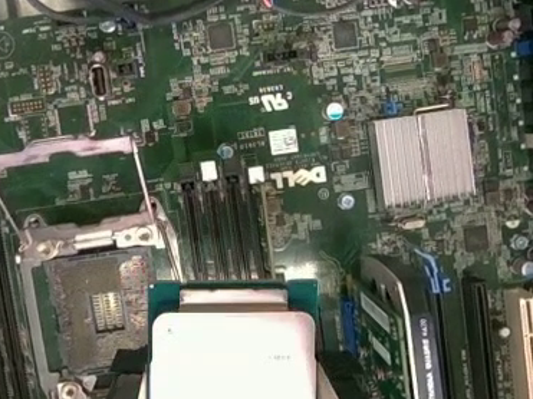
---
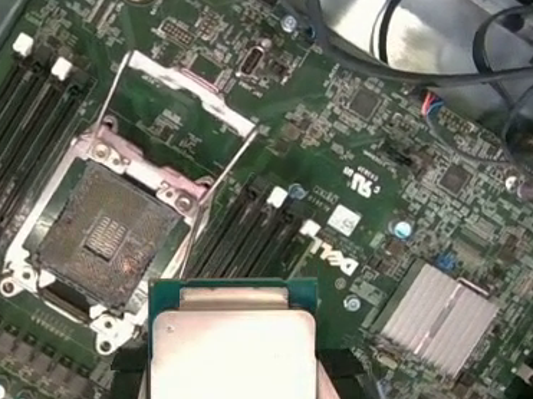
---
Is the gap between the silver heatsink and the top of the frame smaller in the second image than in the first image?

No

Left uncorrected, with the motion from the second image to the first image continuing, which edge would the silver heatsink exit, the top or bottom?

Top

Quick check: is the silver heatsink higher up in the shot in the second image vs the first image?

No

